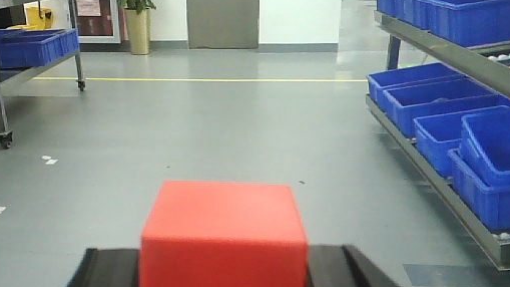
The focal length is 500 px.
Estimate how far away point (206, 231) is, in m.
0.101
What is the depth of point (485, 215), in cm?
161.6
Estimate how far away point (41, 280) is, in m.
1.732
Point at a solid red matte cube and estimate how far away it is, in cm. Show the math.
Pixel: (222, 257)
Edges: (140, 276), (304, 284)
Apparent span = √((304 − 140)² + (284 − 276)²) = 164 px
True span ≈ 3.3 cm
Distance from the camera = focal length × true span ÷ apparent span = 500 × 3.3 ÷ 164 = 10.1 cm
